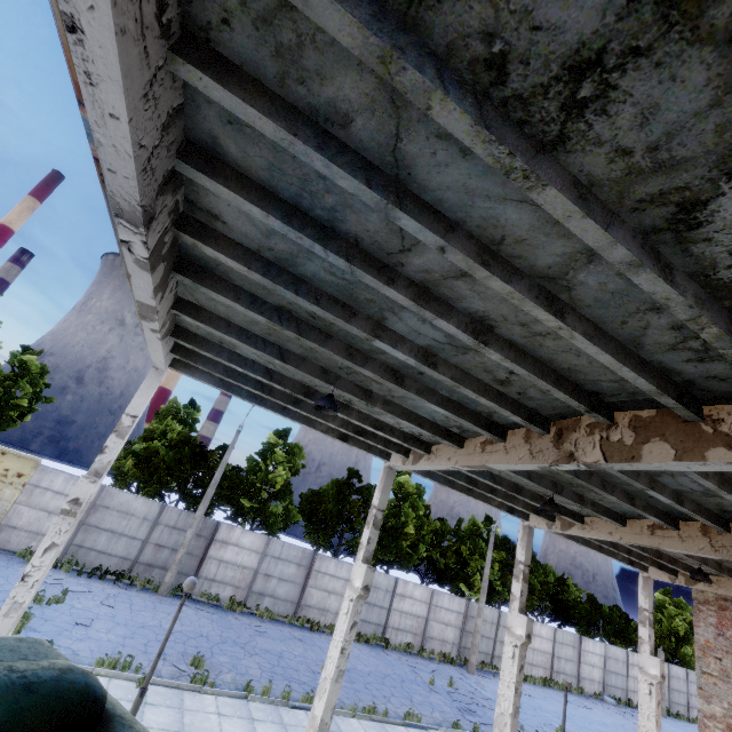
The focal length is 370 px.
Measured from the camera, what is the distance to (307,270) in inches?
195

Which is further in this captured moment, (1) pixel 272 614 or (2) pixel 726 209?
(1) pixel 272 614

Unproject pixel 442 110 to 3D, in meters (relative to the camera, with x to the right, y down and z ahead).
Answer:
(0.48, -1.61, 2.31)

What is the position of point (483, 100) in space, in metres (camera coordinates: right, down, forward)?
(0.77, -1.74, 2.39)

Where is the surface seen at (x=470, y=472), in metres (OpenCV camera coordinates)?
(2.84, 2.90, 9.93)

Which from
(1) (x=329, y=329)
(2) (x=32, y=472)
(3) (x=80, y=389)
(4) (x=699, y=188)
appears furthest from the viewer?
(3) (x=80, y=389)

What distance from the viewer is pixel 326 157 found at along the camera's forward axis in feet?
9.76

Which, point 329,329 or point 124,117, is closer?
point 124,117

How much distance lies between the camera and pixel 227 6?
246cm

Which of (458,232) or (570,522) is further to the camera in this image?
(570,522)

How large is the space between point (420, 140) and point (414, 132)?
7cm

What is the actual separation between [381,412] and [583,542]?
11590 mm

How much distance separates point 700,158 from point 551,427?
199 inches

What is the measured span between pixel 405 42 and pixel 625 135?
1504mm

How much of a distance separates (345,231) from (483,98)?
2024 millimetres

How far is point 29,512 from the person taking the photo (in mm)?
17125

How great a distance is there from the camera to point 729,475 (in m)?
6.59

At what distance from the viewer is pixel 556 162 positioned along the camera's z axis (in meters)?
2.61

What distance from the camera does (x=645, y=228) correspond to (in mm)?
2869

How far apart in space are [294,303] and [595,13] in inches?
179

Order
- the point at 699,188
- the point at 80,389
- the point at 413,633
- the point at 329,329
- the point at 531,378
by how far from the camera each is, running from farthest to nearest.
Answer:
the point at 80,389, the point at 413,633, the point at 329,329, the point at 531,378, the point at 699,188

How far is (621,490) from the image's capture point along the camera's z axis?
28.2ft

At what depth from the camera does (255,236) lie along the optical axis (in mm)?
4656
